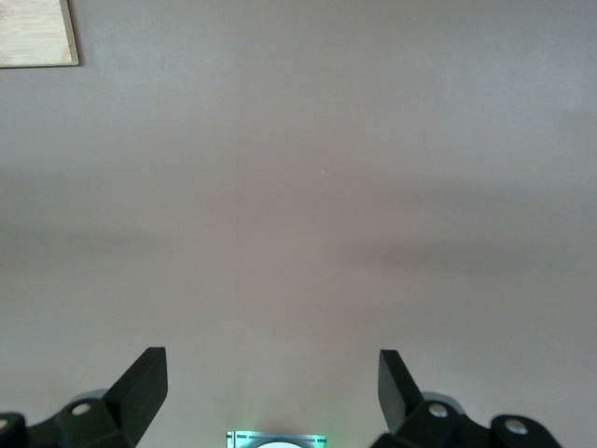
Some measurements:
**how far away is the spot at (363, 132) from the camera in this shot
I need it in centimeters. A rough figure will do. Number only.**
52

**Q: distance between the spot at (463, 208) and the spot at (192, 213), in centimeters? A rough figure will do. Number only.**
42

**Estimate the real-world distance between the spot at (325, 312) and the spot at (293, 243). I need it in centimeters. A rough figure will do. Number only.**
14

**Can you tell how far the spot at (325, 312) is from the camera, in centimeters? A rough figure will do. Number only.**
62

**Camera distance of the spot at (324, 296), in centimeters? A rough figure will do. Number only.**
61

